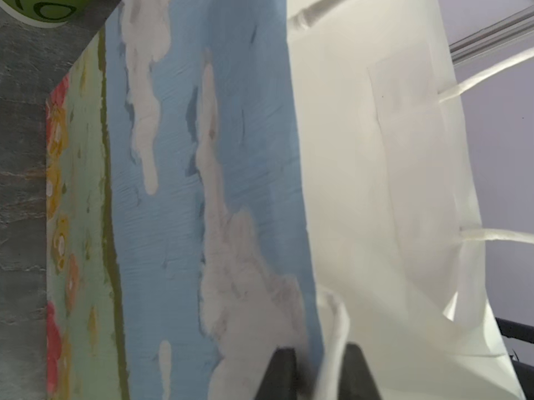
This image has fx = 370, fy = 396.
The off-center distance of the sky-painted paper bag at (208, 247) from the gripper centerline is 1.3 inches left.
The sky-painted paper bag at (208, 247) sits 5.0 inches from the camera.
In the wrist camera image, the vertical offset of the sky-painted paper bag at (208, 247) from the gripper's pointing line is 0.2 inches up.
